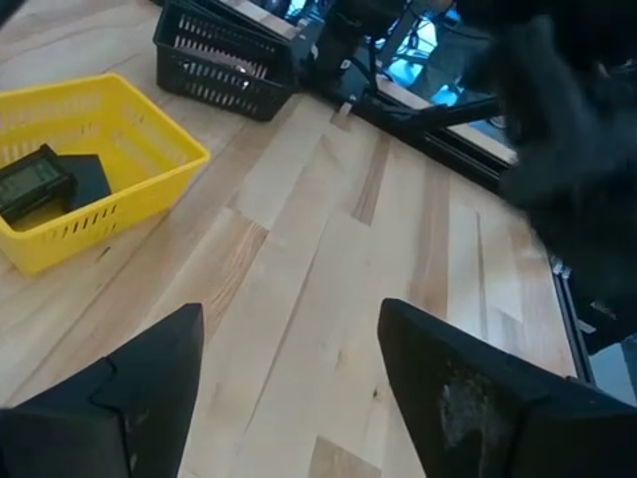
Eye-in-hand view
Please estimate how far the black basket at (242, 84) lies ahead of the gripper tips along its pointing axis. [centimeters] 37.8
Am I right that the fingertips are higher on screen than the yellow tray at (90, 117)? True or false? False.
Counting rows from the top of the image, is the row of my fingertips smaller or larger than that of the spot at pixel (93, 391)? Smaller.
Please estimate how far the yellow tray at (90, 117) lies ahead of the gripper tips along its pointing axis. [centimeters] 25.9
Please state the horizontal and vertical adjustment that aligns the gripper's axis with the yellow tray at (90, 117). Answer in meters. left: 0.144 / up: 0.033
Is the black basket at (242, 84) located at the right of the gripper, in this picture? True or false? False.
